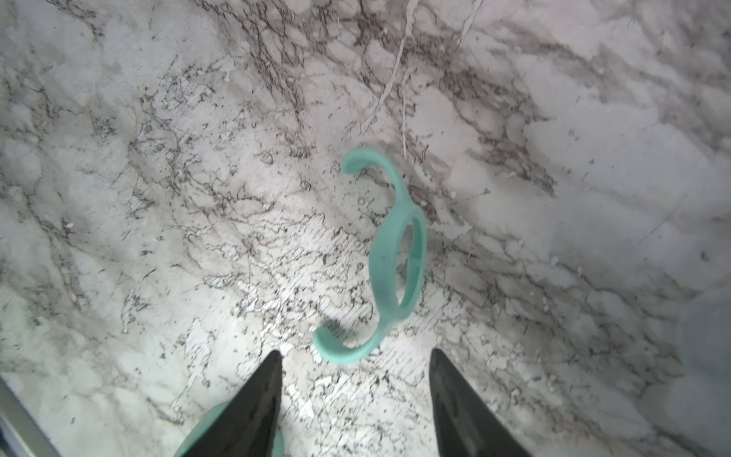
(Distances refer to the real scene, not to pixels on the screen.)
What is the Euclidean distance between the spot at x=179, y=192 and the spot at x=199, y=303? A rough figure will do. Roughly 8 cm.
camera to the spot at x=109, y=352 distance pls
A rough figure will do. Looks like 19 cm.
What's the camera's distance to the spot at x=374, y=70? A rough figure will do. About 21 cm.
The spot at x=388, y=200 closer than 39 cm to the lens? yes
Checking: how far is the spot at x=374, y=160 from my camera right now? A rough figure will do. Estimated at 19 cm.
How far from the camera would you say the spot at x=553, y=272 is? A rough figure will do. Roughly 19 cm from the viewpoint.
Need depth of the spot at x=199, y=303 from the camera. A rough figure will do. It's 19 cm away.
